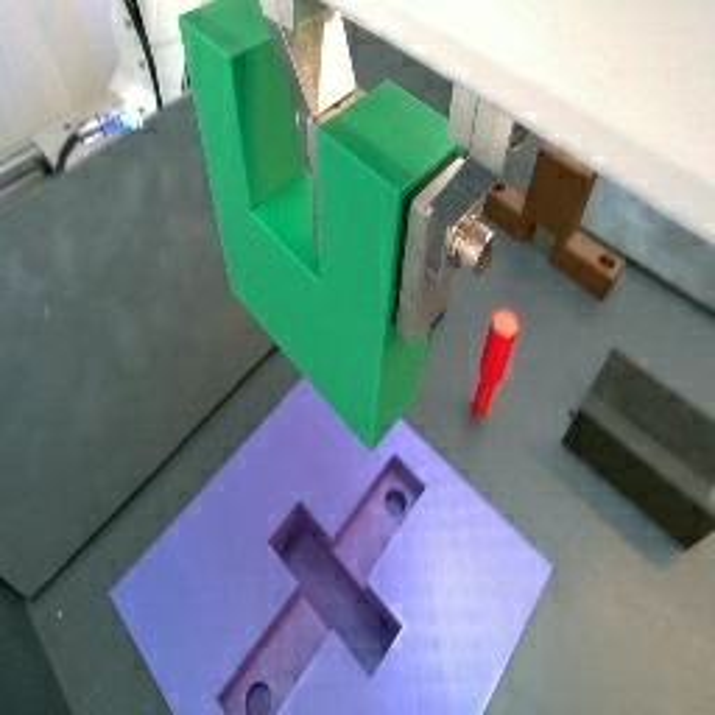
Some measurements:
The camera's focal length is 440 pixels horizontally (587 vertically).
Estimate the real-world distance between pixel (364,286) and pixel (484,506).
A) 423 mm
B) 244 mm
B
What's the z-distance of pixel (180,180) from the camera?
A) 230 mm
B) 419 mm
B
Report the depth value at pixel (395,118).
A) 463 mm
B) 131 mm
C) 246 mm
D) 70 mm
B
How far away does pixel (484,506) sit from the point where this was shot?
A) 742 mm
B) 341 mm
B
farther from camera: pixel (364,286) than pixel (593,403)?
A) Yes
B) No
B
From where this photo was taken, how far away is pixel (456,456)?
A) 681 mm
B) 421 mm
B
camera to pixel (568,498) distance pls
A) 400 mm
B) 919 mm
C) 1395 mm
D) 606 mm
A
